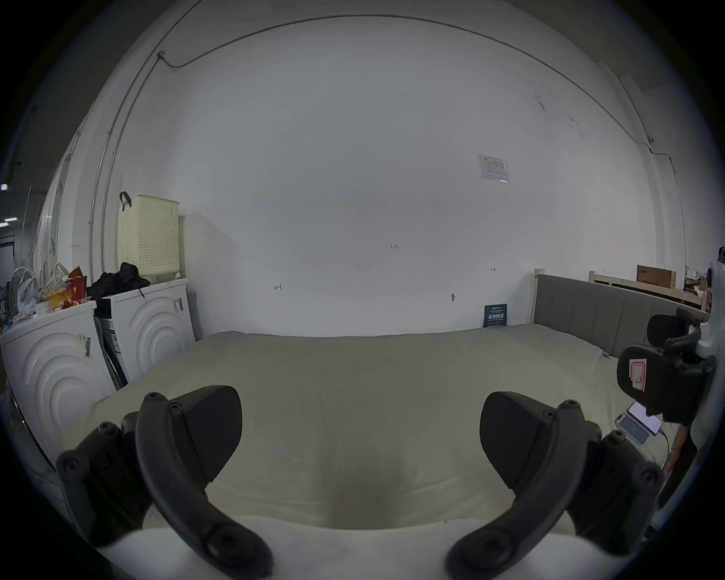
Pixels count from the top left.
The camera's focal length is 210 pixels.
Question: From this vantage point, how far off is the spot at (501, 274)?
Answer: The camera is separated from the spot at (501, 274) by 1.133 m.

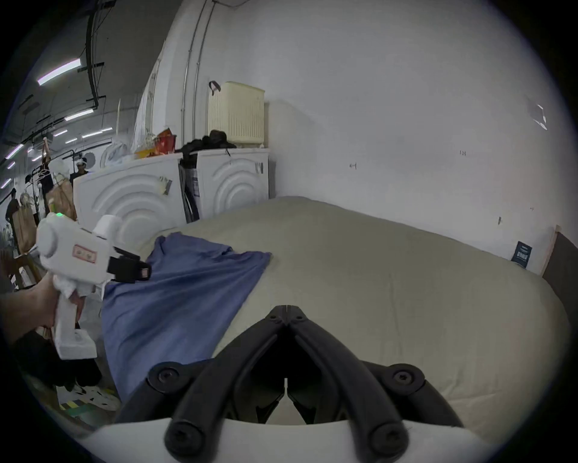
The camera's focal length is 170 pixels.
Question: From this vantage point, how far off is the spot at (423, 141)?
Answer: The camera is separated from the spot at (423, 141) by 0.643 m.

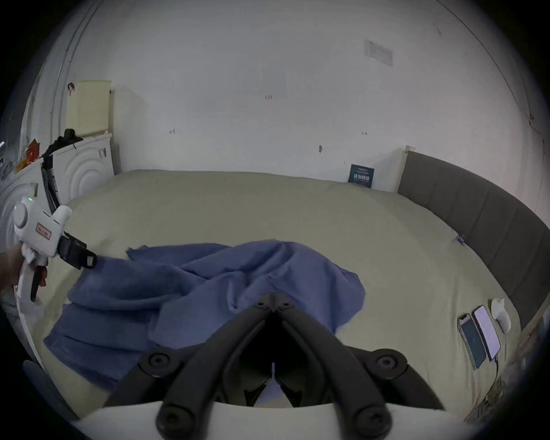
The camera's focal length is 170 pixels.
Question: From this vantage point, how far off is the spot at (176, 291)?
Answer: The camera is separated from the spot at (176, 291) by 0.187 m.

